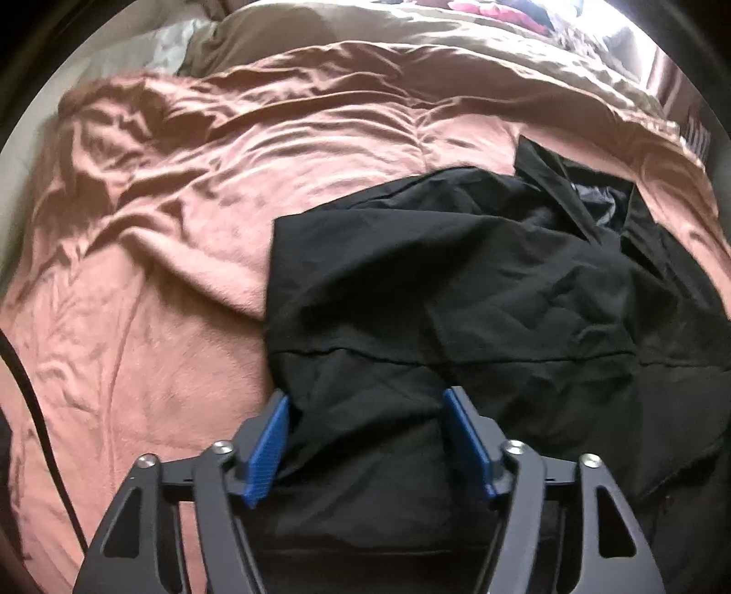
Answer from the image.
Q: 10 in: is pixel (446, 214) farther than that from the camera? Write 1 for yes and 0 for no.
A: 0
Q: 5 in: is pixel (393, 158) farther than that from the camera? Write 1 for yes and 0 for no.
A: 1
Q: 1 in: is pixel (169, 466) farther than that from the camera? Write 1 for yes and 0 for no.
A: 1
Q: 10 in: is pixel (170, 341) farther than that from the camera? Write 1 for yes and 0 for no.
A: 0
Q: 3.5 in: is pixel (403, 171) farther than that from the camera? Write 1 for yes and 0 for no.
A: 1
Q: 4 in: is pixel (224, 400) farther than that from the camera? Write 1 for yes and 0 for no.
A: 1
